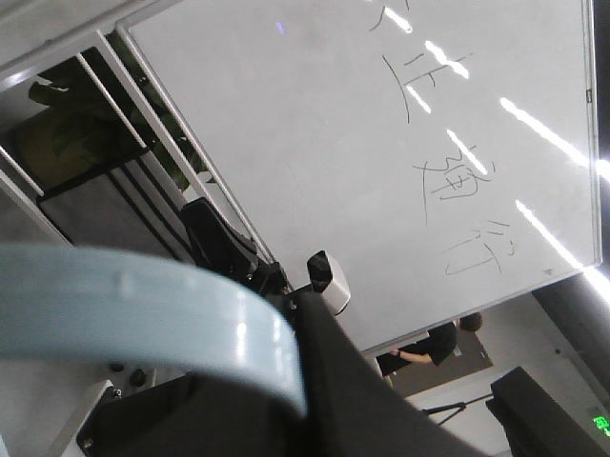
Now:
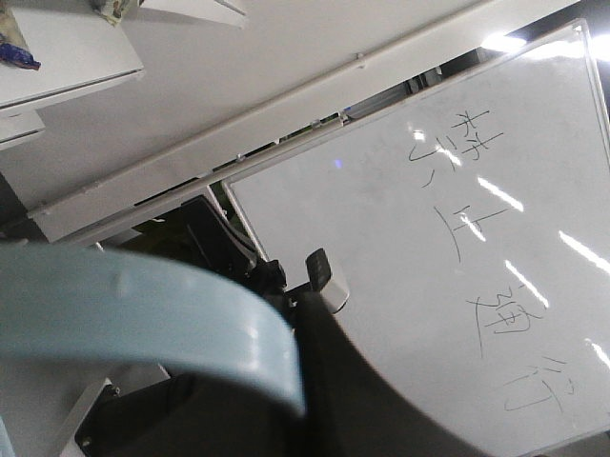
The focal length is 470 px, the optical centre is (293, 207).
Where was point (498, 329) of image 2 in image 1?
[445, 195]
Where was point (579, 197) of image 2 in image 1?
[545, 41]
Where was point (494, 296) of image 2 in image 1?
[442, 160]
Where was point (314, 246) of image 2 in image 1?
[242, 108]
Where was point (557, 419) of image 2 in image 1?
[495, 280]
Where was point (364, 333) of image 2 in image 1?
[303, 206]
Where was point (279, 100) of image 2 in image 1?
out of view
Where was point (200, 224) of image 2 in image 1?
moved
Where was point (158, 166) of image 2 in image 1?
[41, 13]
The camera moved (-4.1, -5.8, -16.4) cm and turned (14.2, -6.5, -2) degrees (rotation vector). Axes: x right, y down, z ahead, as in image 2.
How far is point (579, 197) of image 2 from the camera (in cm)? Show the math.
Match in image 1: (545, 41)
Lens distortion: small
With the camera's turn undone = (545, 41) rotated by (-14.2, 6.5, 2) degrees = (606, 167)
Parallax in y = 167 − 197 = -30 px
Pixels from centre = 167 − 207 = -40 px
Depth = (focal length × move down − pixels from centre × move ahead) / parallax = (470 × (-5.8) − (-40) × (-16.4)) / (-30) = (-2726 − 656) / (-30) = -3382 / (-30) = 112.7 cm
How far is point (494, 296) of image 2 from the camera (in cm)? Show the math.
Match in image 1: (442, 160)
Lens distortion: small
With the camera's turn undone = (442, 160) rotated by (-14.2, 6.5, 2) degrees = (504, 284)
Parallax in y = 284 − 296 = -12 px
Pixels from centre = 284 − 207 = 77 px
Depth = (focal length × move down − pixels from centre × move ahead) / parallax = (470 × (-5.8) − 77 × (-16.4)) / (-12) = (-2726 − (-1262.8)) / (-12) = -1463.2 / (-12) = 121.9 cm
